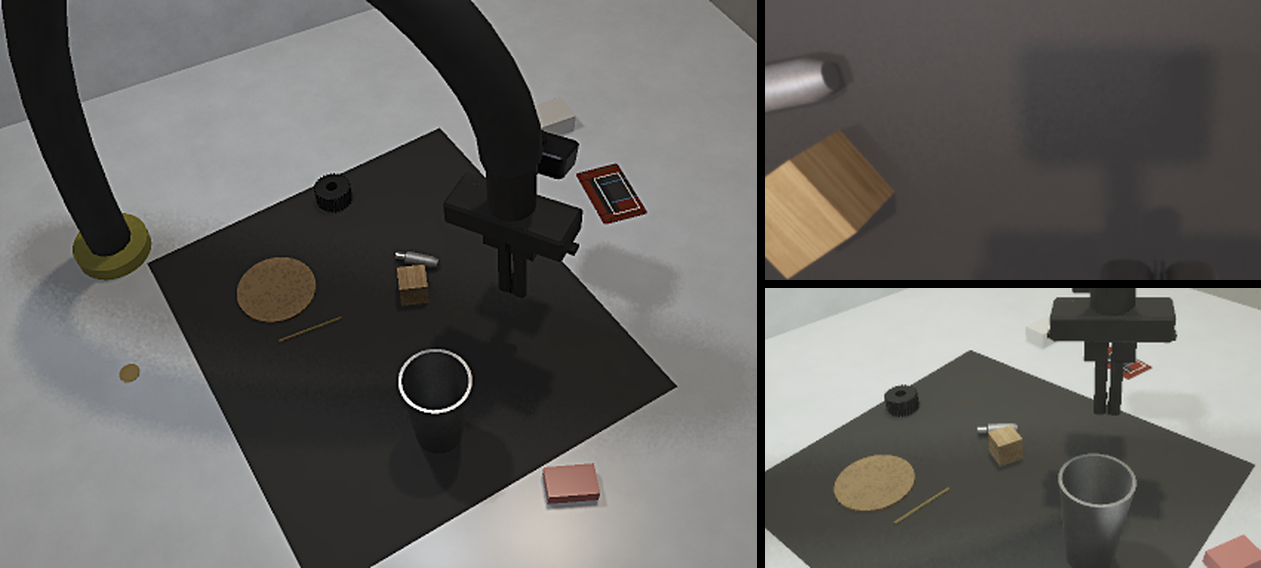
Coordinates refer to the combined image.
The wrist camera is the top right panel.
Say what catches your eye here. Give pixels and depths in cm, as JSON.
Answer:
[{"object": "cube", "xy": [809, 204], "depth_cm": 17.5}]

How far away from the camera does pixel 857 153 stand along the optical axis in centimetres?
19.9

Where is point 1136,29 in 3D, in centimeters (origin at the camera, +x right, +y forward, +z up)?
(4.3, 16.7, 3.9)

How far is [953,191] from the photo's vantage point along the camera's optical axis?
0.200m

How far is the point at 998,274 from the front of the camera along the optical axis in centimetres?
21.0

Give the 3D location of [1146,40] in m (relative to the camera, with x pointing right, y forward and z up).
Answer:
(0.048, 0.168, 0.036)

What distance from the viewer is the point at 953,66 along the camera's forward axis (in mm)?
184

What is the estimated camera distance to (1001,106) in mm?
185

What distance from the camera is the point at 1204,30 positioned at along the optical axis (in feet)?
0.534

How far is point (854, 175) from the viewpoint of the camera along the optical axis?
0.627 feet

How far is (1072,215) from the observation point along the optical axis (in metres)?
0.195

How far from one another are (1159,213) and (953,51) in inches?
3.91
